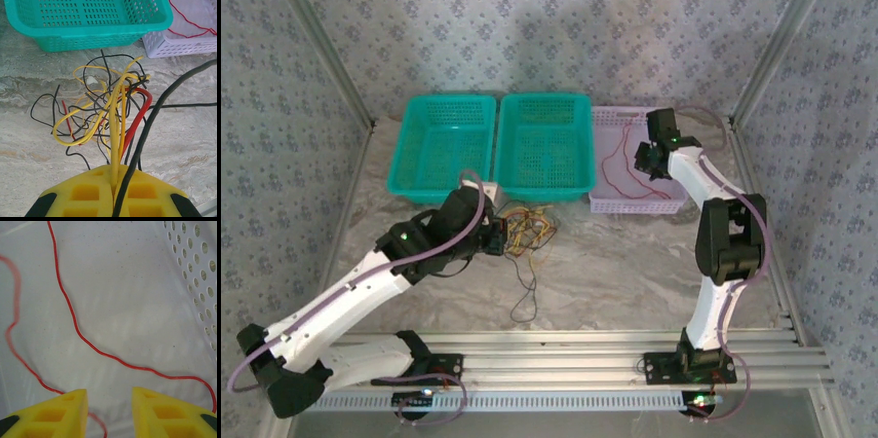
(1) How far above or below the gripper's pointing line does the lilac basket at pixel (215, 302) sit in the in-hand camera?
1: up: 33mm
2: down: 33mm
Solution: 1
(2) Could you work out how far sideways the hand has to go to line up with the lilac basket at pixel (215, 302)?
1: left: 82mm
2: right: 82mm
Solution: 2
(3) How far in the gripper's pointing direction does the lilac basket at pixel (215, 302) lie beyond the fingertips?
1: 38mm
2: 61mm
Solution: 2
